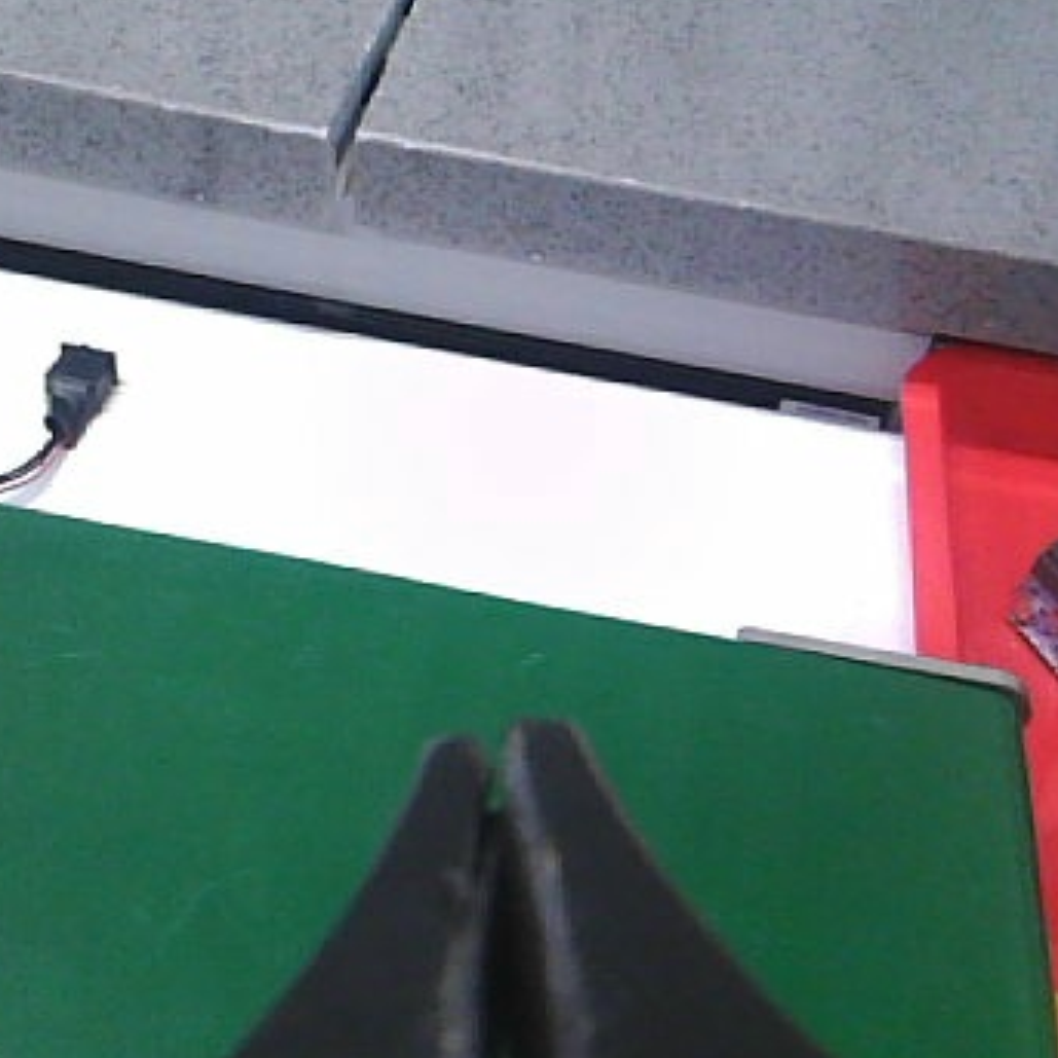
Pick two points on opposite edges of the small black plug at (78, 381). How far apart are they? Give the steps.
Real size ≈ 3.6 cm
Opposite edges: (50, 430), (99, 348)
Size in pixels = sqrt((99 - 50)^2 + (430 - 348)^2) = 96 px
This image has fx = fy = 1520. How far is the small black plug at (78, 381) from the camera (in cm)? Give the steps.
Depth = focal length * real size / size in pixels = 1520 * 3.6 / 96 = 57.0 cm
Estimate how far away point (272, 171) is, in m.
0.536
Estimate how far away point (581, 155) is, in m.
0.527
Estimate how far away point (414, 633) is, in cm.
39.9
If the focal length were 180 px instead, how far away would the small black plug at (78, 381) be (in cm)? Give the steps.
Depth = focal length * real size / size in pixels = 180 * 3.6 / 96 = 6.8 cm
